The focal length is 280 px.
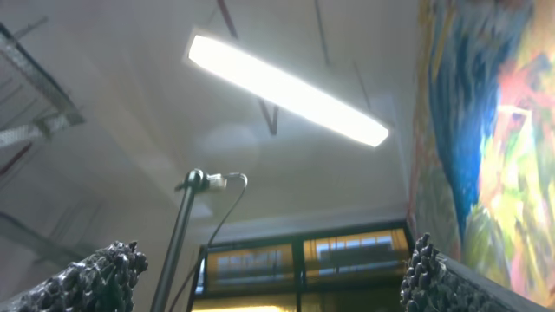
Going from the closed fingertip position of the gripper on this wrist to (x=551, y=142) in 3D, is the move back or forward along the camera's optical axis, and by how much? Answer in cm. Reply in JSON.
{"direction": "forward", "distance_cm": 70.0}

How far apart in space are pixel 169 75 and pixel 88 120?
902mm

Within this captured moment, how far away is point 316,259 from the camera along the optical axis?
3.188 m

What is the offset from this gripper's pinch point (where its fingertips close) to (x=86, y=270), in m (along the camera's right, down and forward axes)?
(-0.048, -0.005, -0.024)

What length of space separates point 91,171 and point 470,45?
3.809m

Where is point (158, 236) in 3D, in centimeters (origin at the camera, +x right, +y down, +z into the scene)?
(-148.4, 103.8, 356.4)

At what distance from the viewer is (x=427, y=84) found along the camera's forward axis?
5.919 feet

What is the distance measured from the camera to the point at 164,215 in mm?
3712

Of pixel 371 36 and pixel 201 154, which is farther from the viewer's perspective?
pixel 201 154

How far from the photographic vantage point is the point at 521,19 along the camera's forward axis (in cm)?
84.9

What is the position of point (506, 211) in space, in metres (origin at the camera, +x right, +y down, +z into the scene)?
(0.892, 0.217, 1.070)

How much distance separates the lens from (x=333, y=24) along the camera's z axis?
2072mm

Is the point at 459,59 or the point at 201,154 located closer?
the point at 459,59

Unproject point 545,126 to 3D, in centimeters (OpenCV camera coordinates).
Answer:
(78.3, -8.2, 80.6)

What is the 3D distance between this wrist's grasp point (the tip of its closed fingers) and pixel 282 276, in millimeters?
3374

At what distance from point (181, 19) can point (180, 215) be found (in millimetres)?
1897

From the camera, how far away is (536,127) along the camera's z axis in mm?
844

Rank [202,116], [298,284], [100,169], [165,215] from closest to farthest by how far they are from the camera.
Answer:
[202,116]
[298,284]
[100,169]
[165,215]

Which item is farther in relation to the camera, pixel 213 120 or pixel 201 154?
pixel 201 154

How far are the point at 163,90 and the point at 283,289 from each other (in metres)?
2.390

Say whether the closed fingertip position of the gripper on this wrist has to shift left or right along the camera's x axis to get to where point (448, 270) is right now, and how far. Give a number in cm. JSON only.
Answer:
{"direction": "right", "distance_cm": 4.7}

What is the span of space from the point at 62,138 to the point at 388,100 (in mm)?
3322

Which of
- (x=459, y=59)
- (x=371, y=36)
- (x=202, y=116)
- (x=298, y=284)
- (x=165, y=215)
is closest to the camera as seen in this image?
(x=459, y=59)

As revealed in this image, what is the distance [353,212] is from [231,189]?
4.559 ft

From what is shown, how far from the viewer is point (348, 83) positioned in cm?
237.1

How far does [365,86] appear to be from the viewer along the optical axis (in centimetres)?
236.3

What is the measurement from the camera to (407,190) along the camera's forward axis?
2.907 m
